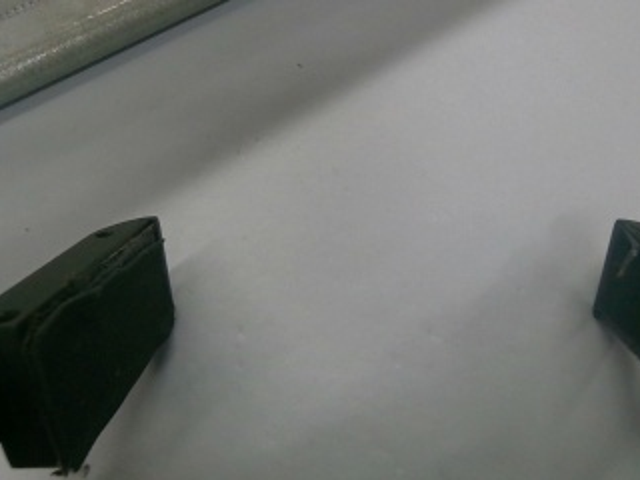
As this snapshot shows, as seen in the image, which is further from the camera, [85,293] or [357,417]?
[357,417]

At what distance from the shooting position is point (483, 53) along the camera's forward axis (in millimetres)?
125

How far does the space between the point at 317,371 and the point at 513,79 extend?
9.8 cm

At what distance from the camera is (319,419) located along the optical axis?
8.8 centimetres

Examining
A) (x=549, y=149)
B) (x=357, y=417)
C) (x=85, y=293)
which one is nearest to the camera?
(x=85, y=293)

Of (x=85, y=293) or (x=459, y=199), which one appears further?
(x=459, y=199)

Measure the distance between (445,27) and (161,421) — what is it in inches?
5.12

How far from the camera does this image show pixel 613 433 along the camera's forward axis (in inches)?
3.29

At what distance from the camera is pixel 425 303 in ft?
0.32

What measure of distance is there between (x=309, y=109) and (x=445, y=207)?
1.80 inches

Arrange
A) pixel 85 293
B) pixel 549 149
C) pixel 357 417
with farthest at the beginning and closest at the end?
pixel 549 149 → pixel 357 417 → pixel 85 293

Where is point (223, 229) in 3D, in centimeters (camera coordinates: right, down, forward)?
(-2.3, -0.3, 10.5)

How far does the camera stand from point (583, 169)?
0.355 ft

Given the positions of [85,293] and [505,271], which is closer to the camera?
[85,293]

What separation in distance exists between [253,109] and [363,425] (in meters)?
0.08

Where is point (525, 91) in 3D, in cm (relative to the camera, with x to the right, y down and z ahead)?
(5.9, -4.3, 11.9)

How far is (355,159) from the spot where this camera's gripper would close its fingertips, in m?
0.03

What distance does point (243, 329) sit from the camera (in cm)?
9.6

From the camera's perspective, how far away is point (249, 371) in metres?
0.09

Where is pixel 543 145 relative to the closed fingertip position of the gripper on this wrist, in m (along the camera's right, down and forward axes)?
(0.040, -0.032, 0.000)

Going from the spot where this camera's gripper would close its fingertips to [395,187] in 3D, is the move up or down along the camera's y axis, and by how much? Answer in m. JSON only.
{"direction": "up", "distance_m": 0.020}

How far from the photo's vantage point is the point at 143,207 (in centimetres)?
10.9

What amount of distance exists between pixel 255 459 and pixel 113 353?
36 mm

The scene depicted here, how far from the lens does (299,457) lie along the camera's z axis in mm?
85

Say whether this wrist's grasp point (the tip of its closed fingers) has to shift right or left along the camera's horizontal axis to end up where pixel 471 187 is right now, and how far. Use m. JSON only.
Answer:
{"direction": "right", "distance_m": 0.019}

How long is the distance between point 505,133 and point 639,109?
0.04 meters

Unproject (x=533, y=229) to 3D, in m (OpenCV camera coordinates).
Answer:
(0.052, -0.003, 0.102)
